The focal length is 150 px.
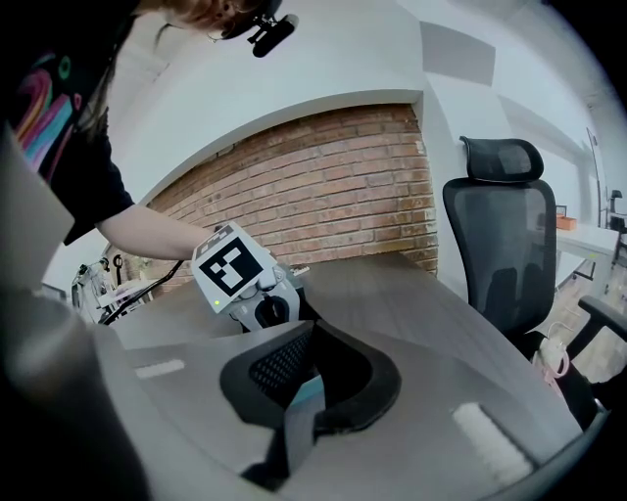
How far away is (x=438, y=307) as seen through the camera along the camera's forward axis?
0.770 ft

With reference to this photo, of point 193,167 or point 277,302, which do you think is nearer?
point 277,302

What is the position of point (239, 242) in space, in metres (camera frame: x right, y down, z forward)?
(-0.084, -0.008, 0.152)

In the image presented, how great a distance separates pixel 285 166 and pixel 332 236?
1.247 ft

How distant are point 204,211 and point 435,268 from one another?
1.269m

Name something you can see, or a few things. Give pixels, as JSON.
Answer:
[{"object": "black office chair", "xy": [505, 245]}]

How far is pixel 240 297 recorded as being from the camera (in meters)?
0.181

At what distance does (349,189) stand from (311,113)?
1.201 ft

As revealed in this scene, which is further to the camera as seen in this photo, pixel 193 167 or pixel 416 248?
pixel 193 167

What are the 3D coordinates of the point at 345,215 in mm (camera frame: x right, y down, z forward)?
(123, -142, 613)

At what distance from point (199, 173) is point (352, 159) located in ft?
2.820

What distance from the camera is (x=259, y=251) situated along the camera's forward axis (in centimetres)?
16.1

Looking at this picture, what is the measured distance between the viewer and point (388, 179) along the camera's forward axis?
1.795 feet

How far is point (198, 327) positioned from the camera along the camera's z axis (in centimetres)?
31.5

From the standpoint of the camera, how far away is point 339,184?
1.932ft

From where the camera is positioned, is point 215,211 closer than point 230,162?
No

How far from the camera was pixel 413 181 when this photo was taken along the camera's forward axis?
0.527m

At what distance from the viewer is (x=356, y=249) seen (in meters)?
0.635
